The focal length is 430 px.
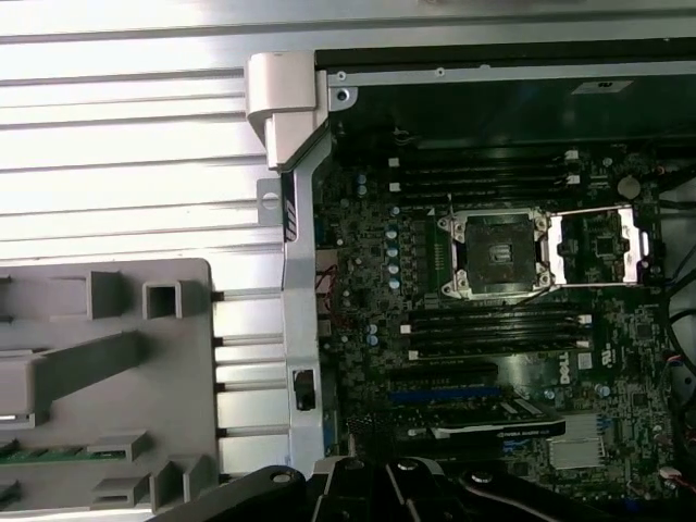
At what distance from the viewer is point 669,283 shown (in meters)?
0.357

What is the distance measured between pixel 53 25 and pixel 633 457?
633 mm

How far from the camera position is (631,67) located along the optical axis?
0.708ft

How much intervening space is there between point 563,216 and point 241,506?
355mm

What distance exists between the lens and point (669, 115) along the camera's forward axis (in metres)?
0.308

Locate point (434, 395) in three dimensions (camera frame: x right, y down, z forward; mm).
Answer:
(72, 106, 352)

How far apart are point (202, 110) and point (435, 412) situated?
1.054 feet

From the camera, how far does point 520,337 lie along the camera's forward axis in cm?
36.0

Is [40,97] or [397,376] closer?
[397,376]

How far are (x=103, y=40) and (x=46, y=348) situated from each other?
27.8cm

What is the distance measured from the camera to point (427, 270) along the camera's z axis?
1.182 feet

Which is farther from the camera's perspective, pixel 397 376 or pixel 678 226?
pixel 678 226

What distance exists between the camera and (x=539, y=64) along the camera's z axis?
21.5 cm

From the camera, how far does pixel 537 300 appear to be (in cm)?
36.3

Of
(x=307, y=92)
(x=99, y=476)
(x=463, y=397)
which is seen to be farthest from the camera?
(x=99, y=476)

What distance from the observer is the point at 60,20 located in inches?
15.10

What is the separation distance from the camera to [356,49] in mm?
214

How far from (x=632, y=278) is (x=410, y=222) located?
6.83 inches

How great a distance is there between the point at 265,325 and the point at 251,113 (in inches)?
8.21

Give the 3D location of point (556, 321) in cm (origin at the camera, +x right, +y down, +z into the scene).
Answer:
(17.6, 4.7, 35.9)

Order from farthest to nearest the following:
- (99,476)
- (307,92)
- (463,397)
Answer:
(99,476), (463,397), (307,92)

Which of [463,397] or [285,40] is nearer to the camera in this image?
[463,397]

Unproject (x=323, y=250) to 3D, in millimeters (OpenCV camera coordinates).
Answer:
(-17, -11, 332)
